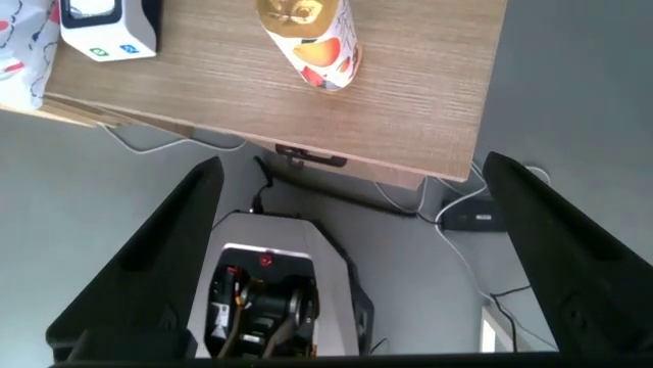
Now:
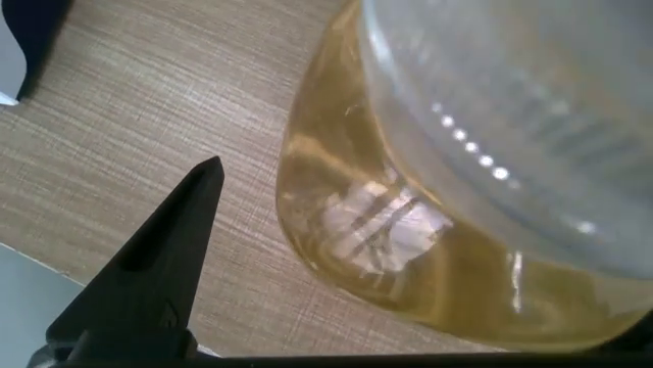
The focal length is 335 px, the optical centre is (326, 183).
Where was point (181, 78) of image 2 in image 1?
[223, 21]
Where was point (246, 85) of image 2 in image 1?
[254, 14]
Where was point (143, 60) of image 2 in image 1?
[203, 18]
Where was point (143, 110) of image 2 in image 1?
[210, 42]
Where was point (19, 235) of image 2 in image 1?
[174, 112]
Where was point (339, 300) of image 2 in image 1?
[317, 100]
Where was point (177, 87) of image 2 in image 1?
[222, 26]
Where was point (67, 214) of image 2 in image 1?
[191, 97]
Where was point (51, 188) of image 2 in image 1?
[181, 89]
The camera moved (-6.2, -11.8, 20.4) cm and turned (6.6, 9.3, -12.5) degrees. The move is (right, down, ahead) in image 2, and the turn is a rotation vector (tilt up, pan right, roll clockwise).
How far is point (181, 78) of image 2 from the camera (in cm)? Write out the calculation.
In image 1: (223, 21)
Lens distortion: small
With the camera's turn undone = (223, 21) rotated by (-6.6, -9.3, 12.5) degrees = (202, 35)
Parallax in y = 35 − 78 = -43 px
Pixels from centre = 35 − 183 = -148 px
Depth = (focal length × move down − pixels from centre × move ahead) ÷ parallax = (335 × (-11.8) − (-148) × 20.4) ÷ (-43) = (-3953 − (-3019.2)) ÷ (-43) = -933.8 ÷ (-43) = 21.7 cm
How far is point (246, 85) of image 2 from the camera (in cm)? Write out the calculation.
In image 1: (254, 14)
Lens distortion: small
With the camera's turn undone = (254, 14) rotated by (-6.6, -9.3, 12.5) degrees = (235, 37)
Parallax in y = 37 − 85 = -48 px
Pixels from centre = 37 − 183 = -146 px
Depth = (focal length × move down − pixels from centre × move ahead) ÷ parallax = (335 × (-11.8) − (-146) × 20.4) ÷ (-48) = (-3953 − (-2978.4)) ÷ (-48) = -974.6 ÷ (-48) = 20.3 cm
